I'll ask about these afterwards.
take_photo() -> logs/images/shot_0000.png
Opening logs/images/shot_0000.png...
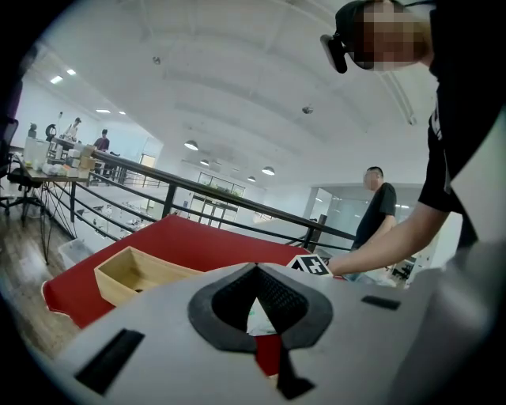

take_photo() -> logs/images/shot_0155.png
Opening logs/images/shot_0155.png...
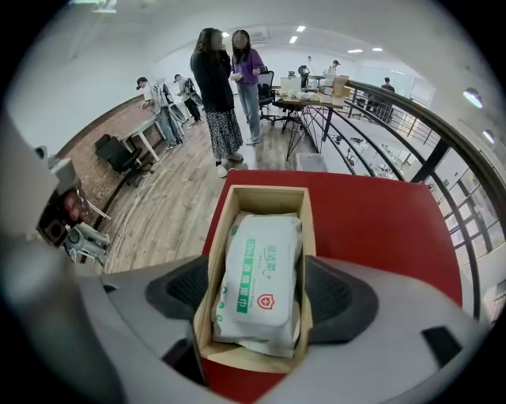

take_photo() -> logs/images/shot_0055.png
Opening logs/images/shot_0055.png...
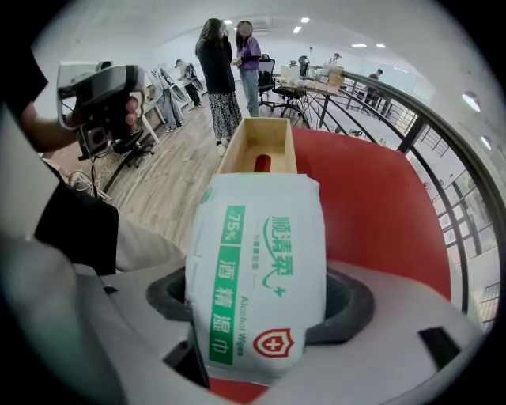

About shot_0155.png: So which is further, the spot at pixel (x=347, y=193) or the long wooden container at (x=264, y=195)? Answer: spot at pixel (x=347, y=193)
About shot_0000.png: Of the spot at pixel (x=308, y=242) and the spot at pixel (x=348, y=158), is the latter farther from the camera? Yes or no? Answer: Yes
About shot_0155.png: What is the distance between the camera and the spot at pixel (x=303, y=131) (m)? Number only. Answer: 2.06
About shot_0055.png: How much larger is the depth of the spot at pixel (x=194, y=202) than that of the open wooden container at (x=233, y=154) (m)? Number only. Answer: 0.95
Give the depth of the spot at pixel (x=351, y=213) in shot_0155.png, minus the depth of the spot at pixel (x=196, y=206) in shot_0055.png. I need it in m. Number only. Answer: -0.92
